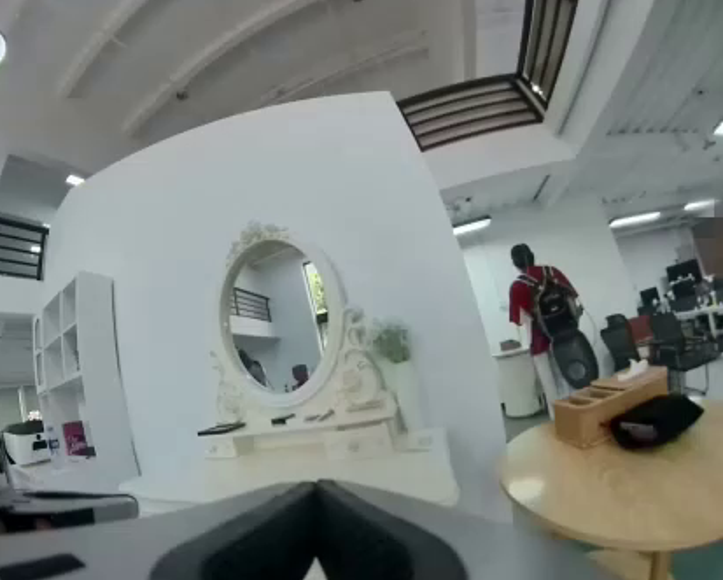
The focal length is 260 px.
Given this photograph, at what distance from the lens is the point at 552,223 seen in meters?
3.222

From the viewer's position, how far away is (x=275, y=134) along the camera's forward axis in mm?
1141

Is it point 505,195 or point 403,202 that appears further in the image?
point 505,195

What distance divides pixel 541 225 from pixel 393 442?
3.732 metres

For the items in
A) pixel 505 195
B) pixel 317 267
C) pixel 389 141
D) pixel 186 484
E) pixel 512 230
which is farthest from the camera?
pixel 512 230

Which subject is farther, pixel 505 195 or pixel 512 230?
pixel 512 230

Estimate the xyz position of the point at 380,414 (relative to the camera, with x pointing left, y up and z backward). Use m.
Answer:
(-0.059, -0.334, -0.669)

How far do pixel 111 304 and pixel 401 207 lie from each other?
69.52 inches

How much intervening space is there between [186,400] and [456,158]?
9.558 feet

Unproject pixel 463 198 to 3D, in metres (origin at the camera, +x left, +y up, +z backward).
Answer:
(-1.095, 0.995, -2.852)

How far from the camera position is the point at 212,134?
1.285 meters

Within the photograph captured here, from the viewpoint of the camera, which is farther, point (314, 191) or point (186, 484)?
point (314, 191)

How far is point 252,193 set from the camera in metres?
1.095

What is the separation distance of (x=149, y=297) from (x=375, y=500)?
5.186 feet

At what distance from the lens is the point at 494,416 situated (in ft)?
2.312

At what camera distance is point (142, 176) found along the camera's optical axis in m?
1.427

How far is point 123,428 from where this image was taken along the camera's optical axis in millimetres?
1031

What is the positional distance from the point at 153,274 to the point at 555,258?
13.409ft

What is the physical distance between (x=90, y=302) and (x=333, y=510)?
1897 mm

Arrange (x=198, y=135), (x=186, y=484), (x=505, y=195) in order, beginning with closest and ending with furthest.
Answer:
1. (x=186, y=484)
2. (x=198, y=135)
3. (x=505, y=195)

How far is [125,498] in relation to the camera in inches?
4.47

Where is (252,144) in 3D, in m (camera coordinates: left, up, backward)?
(0.491, 0.717, -1.167)

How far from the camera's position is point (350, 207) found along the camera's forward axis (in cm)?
95.9
